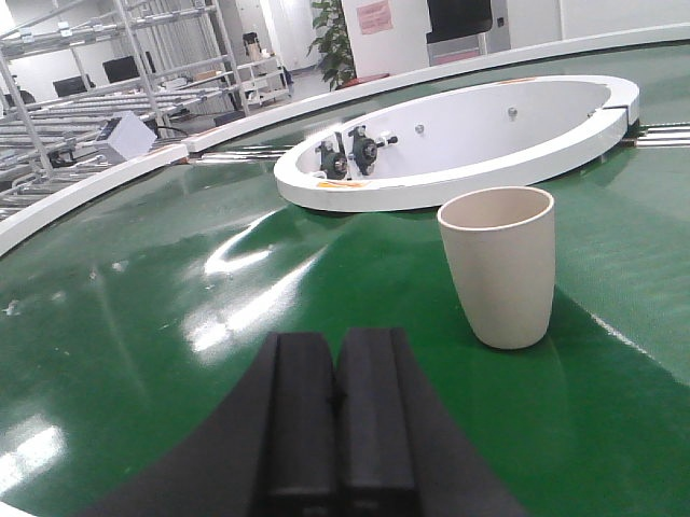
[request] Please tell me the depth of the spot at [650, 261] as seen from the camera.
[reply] 0.44 metres.
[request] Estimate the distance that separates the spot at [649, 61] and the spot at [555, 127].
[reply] 0.33 metres.
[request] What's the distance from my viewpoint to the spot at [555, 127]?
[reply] 1.03 metres.
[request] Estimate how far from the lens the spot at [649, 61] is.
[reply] 1.16 metres.
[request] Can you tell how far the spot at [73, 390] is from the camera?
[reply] 0.47 metres.
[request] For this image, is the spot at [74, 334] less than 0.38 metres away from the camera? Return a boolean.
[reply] False
